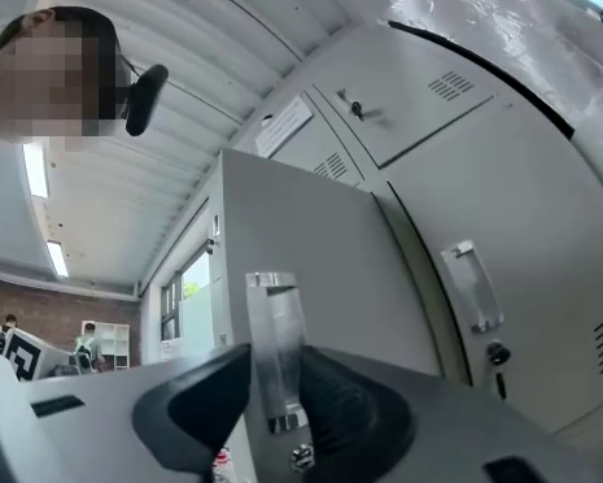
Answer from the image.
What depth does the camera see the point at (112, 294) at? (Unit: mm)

2840 mm

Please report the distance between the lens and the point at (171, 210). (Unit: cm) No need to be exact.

212 cm

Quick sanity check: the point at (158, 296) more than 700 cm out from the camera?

no

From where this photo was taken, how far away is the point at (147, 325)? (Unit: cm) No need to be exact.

277 cm

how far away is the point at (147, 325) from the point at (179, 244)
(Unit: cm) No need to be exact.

201 cm

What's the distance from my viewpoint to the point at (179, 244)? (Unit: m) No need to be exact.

2.30 m

